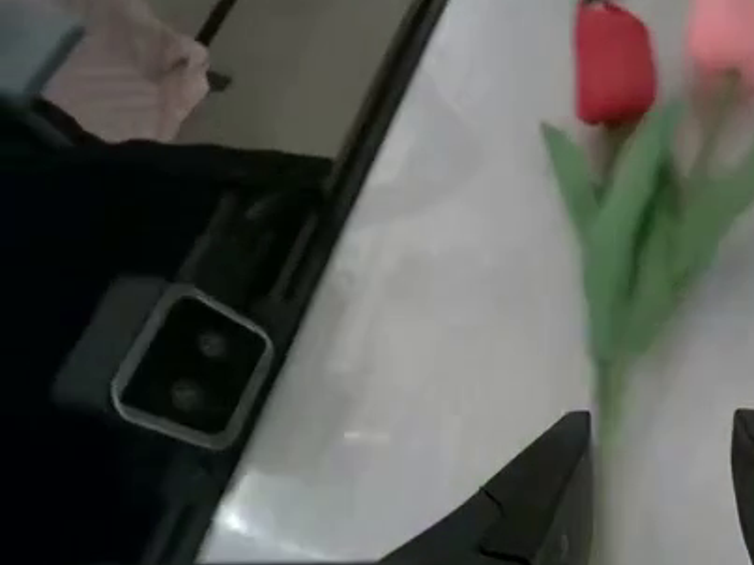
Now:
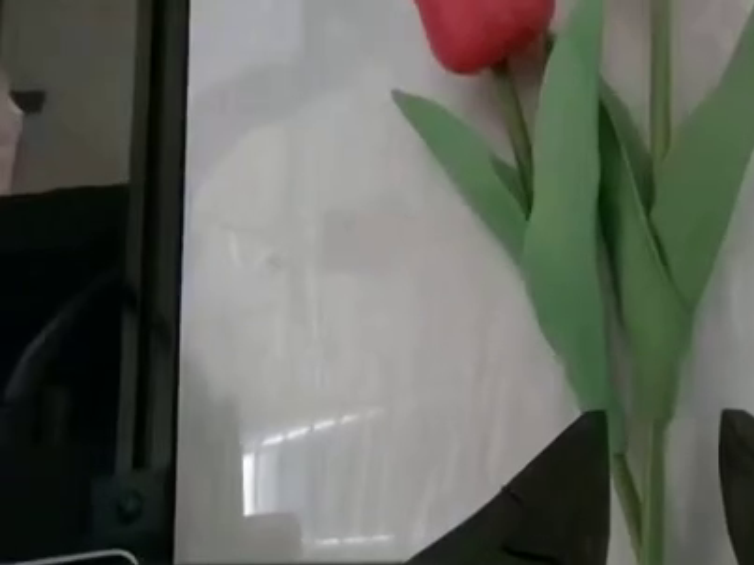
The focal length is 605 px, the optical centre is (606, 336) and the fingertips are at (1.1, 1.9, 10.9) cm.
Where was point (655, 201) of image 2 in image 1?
[678, 220]
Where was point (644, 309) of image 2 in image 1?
[647, 282]
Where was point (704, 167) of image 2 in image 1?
[709, 207]
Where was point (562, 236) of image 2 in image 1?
[615, 226]
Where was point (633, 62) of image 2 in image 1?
[690, 142]
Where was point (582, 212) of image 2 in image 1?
[632, 215]
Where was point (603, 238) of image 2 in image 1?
[636, 239]
